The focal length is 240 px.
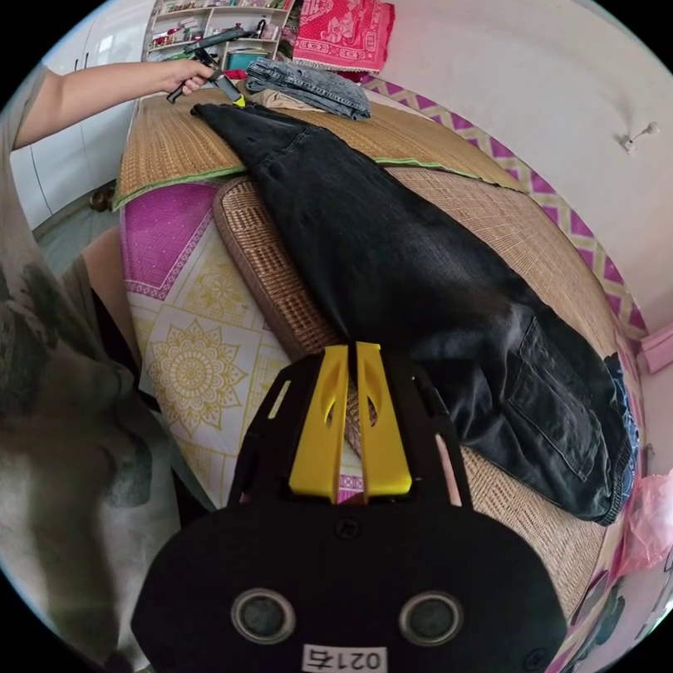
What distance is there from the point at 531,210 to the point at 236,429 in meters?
1.617

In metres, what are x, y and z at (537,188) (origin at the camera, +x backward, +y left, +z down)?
(-1.174, -1.473, -1.153)

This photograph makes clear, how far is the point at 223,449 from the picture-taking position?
0.158 m

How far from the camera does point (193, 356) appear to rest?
0.183 m

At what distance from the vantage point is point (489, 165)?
1.105 m

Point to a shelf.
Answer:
(219, 8)

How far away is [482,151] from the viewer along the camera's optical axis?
4.409ft

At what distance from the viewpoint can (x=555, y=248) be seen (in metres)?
0.780

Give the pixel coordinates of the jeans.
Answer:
[402, 274]

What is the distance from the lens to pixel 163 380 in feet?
0.536

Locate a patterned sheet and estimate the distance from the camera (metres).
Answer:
(194,357), 0.183 metres

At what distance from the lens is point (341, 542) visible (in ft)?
0.147

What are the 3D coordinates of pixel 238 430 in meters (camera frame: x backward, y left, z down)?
(-0.165, 0.076, 0.070)

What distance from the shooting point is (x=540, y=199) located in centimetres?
119.3
